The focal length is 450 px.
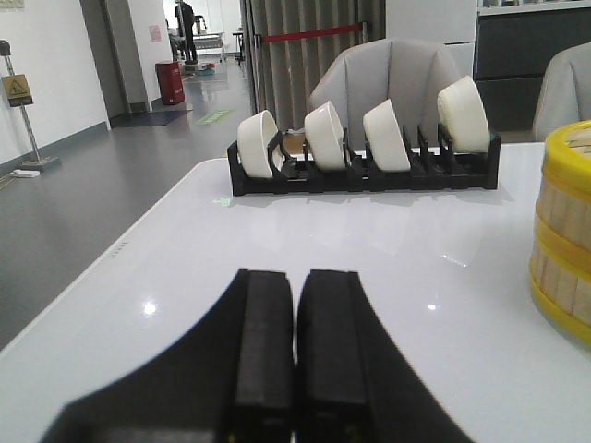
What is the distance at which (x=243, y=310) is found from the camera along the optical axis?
95 mm

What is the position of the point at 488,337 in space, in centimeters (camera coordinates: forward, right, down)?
(38.0, 16.0, 11.4)

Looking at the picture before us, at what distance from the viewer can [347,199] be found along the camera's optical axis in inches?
26.84

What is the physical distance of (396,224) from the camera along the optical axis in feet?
1.937

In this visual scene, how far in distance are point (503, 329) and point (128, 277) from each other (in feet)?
1.292

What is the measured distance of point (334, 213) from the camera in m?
0.637

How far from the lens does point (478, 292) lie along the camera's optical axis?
44.0cm

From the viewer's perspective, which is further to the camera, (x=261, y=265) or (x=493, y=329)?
(x=261, y=265)

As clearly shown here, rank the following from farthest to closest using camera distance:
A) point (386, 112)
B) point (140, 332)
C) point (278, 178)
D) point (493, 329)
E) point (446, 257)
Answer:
point (278, 178) → point (386, 112) → point (446, 257) → point (140, 332) → point (493, 329)

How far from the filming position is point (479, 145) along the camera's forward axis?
0.656 m

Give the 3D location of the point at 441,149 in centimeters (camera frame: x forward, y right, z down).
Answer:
(75.6, 24.2, -8.7)

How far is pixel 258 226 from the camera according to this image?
62.1 cm

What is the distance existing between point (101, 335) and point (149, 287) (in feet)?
0.263

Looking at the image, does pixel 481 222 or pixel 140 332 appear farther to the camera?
pixel 481 222

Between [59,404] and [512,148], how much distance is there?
80.0 cm

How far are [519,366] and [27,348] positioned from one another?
0.424m

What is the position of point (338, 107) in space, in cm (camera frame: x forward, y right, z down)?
(149.8, 14.0, -31.0)

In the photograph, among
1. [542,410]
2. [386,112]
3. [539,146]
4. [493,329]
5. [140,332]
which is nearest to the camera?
[542,410]

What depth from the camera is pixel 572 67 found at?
969 mm

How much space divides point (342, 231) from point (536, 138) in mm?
555

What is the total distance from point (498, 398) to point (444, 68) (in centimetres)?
122.9

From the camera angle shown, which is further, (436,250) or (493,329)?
(436,250)

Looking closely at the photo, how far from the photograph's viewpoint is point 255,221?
0.638m
